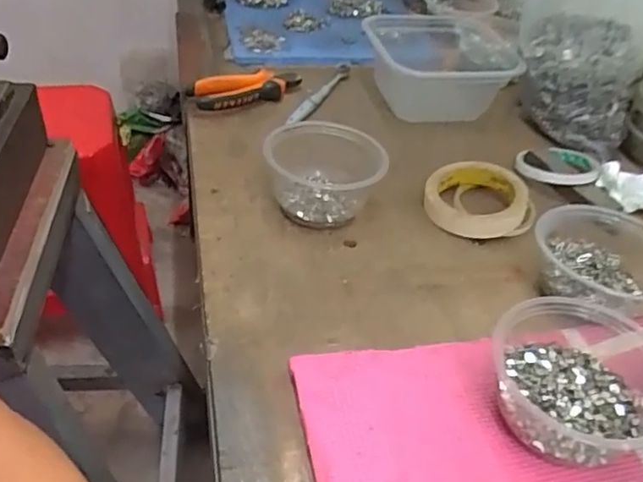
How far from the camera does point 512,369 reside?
1.359 feet

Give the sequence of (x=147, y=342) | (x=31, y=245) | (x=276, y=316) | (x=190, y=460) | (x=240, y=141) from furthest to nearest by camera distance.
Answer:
(x=190, y=460) > (x=147, y=342) > (x=240, y=141) > (x=31, y=245) > (x=276, y=316)

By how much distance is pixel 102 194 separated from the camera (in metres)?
1.136

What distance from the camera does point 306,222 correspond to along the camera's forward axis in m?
0.565

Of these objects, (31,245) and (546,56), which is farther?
(546,56)

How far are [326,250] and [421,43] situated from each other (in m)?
0.472

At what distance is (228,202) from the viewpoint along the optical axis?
0.588m

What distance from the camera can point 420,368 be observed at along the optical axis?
449mm

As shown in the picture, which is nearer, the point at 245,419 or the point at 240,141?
the point at 245,419

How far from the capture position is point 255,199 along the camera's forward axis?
593mm

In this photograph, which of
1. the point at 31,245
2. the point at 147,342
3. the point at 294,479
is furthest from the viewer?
the point at 147,342

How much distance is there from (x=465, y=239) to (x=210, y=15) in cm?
55.8

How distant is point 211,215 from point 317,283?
5.16 inches

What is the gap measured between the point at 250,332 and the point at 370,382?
0.103 m

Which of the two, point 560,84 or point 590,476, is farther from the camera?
point 560,84

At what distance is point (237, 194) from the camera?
1.966ft

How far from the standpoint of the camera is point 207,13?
2.950ft

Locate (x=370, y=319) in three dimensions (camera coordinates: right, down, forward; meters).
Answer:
(0.040, 0.065, 0.494)

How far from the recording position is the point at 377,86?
0.802m

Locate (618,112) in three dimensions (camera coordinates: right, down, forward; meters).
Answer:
(0.347, -0.151, 0.708)

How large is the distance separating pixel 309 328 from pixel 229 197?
18.2 centimetres

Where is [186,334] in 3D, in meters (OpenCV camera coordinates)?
(-0.297, 0.206, 1.304)

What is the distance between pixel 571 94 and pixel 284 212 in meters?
0.373
